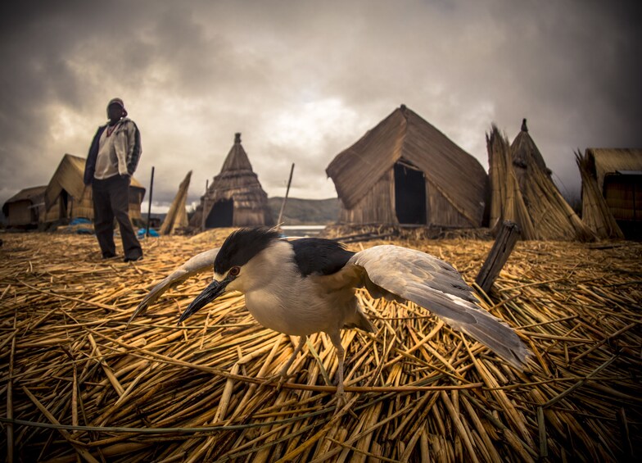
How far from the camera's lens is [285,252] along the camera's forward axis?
1.43 meters

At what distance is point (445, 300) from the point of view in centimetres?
94

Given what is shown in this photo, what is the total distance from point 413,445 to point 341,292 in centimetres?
73

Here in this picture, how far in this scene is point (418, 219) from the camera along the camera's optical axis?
1011 centimetres

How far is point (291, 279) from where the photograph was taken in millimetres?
1338

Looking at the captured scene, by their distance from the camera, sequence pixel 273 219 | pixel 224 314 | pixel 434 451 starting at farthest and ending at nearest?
pixel 273 219 → pixel 224 314 → pixel 434 451

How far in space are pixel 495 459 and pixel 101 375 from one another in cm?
198

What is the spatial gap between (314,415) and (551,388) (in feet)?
4.02

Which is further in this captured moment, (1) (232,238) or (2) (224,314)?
(2) (224,314)

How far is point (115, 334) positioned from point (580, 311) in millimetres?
3425

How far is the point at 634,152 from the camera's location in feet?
29.5

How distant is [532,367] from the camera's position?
4.80 ft

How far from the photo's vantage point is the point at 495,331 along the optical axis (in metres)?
0.84

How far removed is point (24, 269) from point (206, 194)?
1034cm

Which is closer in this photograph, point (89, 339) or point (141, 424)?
point (141, 424)

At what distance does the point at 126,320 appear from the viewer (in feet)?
6.50

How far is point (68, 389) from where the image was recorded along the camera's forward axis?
1.33 meters

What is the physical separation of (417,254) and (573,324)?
1515 mm

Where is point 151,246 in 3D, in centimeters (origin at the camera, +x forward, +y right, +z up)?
(639, -424, -37)

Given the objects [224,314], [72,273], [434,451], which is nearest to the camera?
[434,451]

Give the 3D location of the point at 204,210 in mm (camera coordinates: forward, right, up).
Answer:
(12531, -5713, 1042)

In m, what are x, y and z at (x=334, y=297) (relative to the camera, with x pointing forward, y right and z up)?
(1.43, 0.08, -0.37)

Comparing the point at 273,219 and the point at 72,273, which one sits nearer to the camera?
the point at 72,273
